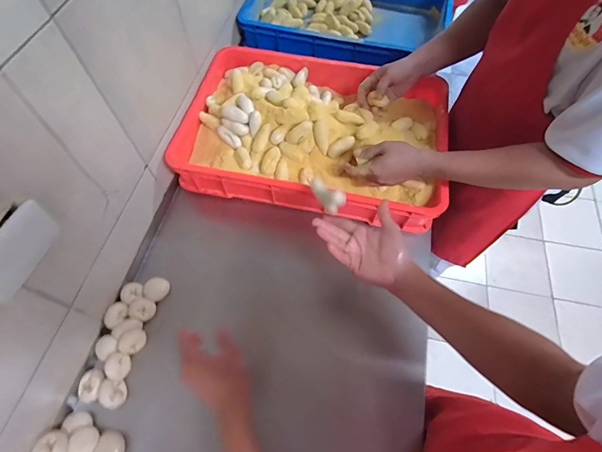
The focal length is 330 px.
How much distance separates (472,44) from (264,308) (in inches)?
29.78

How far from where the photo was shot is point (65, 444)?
525mm

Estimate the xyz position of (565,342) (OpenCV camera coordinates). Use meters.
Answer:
(1.178, 0.521, 1.461)

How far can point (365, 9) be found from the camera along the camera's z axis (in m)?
1.136

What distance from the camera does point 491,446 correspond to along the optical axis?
41.4 centimetres

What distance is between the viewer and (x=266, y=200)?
29.93 inches

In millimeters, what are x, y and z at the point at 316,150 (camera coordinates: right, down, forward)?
(35, -171, 743)

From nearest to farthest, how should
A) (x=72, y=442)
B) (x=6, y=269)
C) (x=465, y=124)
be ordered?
1. (x=6, y=269)
2. (x=72, y=442)
3. (x=465, y=124)

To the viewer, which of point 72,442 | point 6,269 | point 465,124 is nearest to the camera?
point 6,269

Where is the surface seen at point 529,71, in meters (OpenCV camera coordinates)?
(0.386, -0.262, 0.554)

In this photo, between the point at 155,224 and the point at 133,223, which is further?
the point at 155,224

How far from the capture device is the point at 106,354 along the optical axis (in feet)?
1.984

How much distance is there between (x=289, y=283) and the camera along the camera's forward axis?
0.665 m

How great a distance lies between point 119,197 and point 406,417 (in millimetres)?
648

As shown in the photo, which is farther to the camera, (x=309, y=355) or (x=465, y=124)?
(x=465, y=124)

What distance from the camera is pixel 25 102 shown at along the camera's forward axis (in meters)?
0.401

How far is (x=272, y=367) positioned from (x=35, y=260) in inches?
16.52

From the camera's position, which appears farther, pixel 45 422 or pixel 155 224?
pixel 155 224

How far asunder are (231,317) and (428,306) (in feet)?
1.226

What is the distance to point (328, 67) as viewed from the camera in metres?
0.860

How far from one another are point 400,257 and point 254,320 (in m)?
0.318

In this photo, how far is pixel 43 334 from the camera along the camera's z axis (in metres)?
0.491

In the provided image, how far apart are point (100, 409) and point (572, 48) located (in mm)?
949
